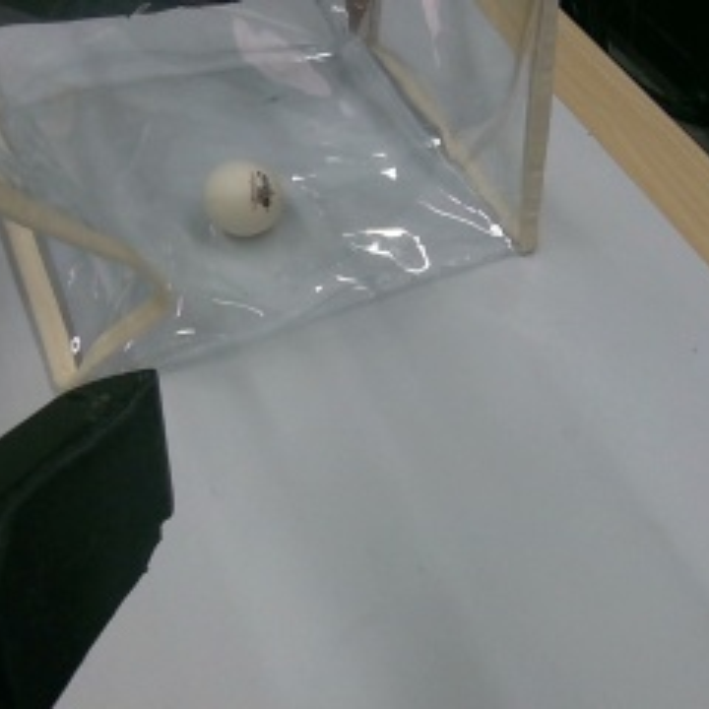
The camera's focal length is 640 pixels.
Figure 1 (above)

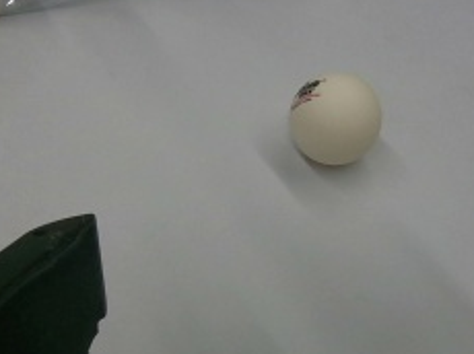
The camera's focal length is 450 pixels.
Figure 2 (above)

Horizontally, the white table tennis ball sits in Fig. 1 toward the left.
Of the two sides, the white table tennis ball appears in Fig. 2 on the right.
